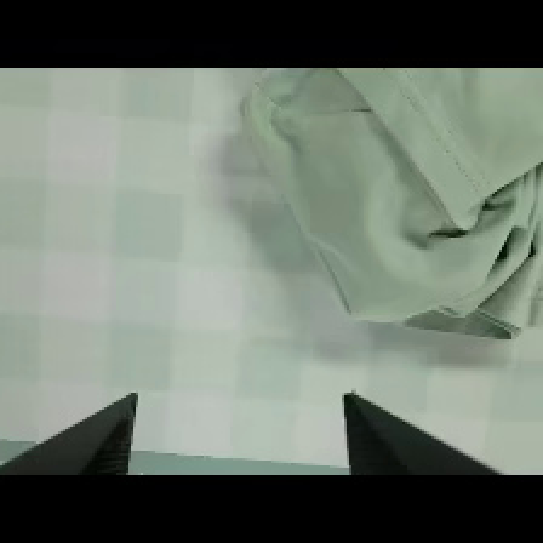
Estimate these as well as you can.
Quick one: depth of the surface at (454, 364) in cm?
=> 34.8 cm
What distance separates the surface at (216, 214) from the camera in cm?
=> 32.9 cm
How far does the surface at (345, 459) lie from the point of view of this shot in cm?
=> 35.9 cm
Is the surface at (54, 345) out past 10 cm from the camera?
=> Yes
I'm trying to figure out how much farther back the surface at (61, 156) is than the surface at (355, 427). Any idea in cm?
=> 13.8 cm
